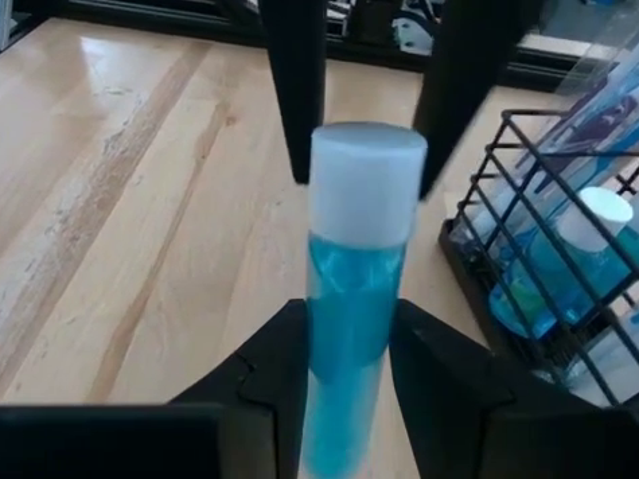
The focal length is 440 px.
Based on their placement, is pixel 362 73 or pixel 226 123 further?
pixel 362 73

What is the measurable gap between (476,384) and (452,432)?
1.1 centimetres

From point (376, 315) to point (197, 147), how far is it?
0.921ft

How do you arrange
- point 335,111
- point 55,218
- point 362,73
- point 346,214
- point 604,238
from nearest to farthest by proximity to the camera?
point 346,214 → point 604,238 → point 55,218 → point 335,111 → point 362,73

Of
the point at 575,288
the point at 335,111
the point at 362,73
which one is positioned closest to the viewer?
the point at 575,288

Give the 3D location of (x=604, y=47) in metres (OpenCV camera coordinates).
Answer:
(0.137, -0.092, 0.211)

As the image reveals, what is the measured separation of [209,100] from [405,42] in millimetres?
233

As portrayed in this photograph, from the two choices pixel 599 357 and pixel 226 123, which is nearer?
pixel 599 357

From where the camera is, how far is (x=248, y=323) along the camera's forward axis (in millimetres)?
241

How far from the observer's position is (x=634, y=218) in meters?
0.21

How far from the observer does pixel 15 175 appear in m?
0.30

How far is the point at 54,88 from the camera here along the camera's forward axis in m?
0.38

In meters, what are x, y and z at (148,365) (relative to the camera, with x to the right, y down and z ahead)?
(-0.087, 0.064, 0.216)

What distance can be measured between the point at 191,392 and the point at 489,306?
227mm

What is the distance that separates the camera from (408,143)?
92mm

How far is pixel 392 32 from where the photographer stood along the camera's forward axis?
0.48m

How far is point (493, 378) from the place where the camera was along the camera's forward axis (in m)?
0.07

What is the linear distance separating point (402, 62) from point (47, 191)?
37.9 centimetres

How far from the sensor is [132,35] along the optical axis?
0.47 meters

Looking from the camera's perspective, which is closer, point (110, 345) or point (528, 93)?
point (110, 345)

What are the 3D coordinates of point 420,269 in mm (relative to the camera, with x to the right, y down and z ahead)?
(66, 20, 287)

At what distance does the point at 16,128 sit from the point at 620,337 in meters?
0.41

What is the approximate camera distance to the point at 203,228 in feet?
0.94
